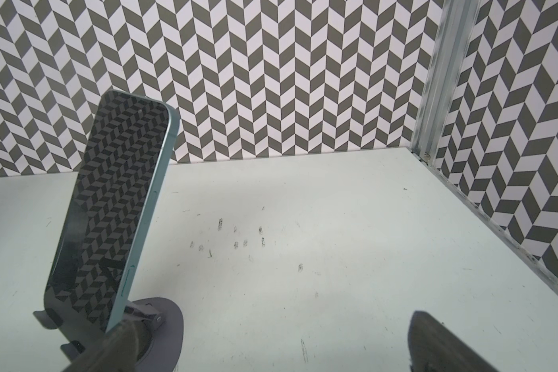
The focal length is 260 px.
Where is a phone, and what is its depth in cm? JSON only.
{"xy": [134, 131], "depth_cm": 15.9}
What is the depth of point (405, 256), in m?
0.272
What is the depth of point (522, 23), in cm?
31.5
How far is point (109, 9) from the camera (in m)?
0.383
